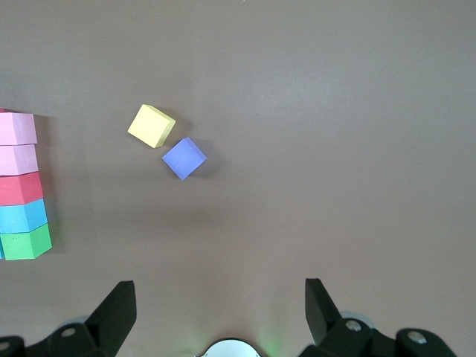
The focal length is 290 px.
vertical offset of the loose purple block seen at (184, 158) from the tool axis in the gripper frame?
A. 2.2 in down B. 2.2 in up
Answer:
B. 2.2 in up
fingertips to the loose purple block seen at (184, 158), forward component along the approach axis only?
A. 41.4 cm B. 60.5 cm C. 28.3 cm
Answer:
A. 41.4 cm
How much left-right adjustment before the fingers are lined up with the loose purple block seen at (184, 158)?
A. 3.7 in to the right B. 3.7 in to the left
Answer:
B. 3.7 in to the left
